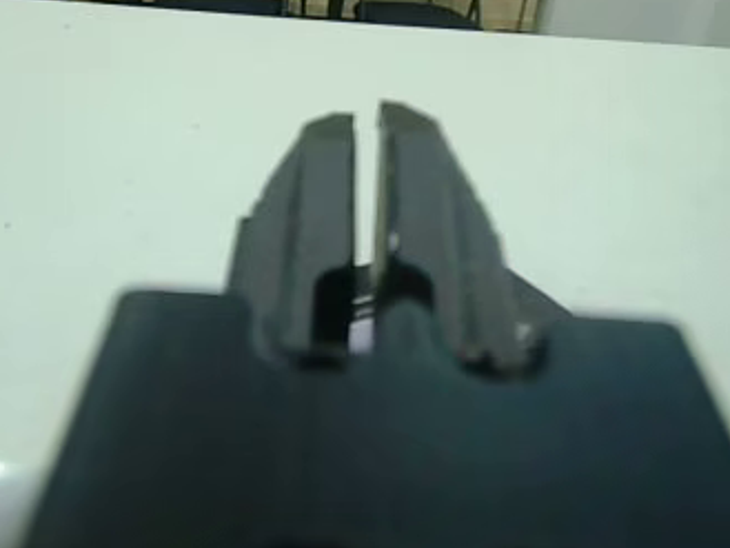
Query: Which is closest to the camera between the spot at pixel (5, 23) and the spot at pixel (418, 38)?
Result: The spot at pixel (5, 23)
Query: delta depth the spot at pixel (156, 120) vs the spot at pixel (163, 200)?
Result: About 8.2 cm
Query: Say which is nearer to the lens: the spot at pixel (21, 415) or the spot at pixel (9, 320).
Result: The spot at pixel (21, 415)
